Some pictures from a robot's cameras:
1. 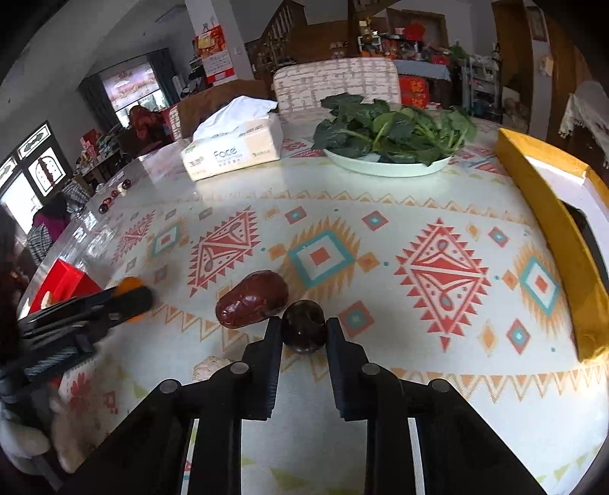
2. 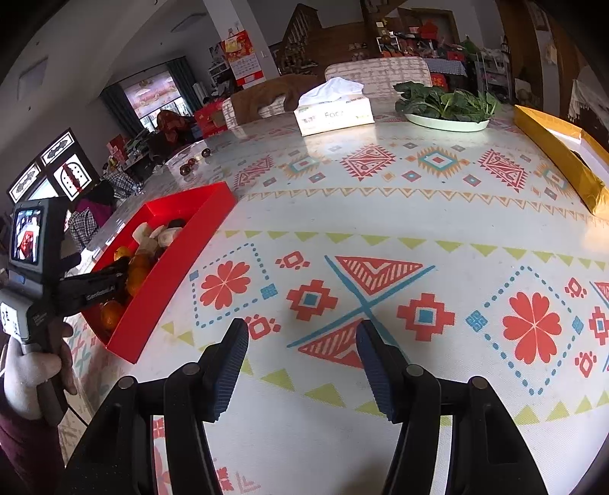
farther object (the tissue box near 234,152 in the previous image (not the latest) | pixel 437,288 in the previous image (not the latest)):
the tissue box near 234,152 in the previous image (not the latest)
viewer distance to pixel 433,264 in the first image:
15 cm
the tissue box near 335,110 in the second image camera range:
35 cm
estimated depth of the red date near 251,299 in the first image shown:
13 cm
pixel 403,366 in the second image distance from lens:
7 cm
